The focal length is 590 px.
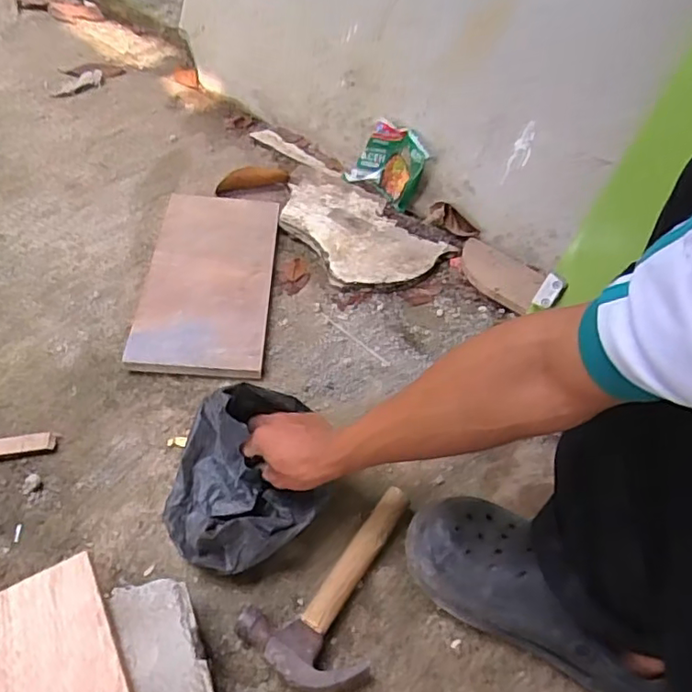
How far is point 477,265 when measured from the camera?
3.043ft

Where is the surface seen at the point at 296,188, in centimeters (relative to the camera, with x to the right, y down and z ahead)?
(-8.3, -26.6, 99.9)

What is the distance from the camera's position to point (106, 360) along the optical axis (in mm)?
769

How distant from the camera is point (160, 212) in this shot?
95.1 cm

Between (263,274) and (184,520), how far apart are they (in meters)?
0.387

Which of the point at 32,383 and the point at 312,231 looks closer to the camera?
the point at 32,383

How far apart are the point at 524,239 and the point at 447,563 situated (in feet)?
1.835

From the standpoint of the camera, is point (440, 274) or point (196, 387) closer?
point (196, 387)

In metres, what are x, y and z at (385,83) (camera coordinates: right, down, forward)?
(0.067, -0.453, 1.023)

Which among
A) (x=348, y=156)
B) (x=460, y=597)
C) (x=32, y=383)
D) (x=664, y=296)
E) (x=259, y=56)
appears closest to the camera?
(x=664, y=296)

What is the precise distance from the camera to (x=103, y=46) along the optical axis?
127.2 centimetres

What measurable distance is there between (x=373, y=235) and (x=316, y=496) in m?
0.462

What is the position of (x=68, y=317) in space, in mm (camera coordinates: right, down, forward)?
(-379, -39, 808)

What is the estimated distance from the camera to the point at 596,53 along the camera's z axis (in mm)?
841

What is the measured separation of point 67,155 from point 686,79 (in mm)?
938

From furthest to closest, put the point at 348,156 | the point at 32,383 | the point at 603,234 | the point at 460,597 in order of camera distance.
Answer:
1. the point at 348,156
2. the point at 32,383
3. the point at 603,234
4. the point at 460,597

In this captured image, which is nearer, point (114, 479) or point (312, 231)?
point (114, 479)

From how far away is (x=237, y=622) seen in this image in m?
0.583

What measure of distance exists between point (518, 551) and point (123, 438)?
459 mm

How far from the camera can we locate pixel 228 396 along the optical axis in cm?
61.5

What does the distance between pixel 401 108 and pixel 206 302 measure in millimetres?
470

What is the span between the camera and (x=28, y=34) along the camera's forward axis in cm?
124.8

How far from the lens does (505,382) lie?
1.320 feet
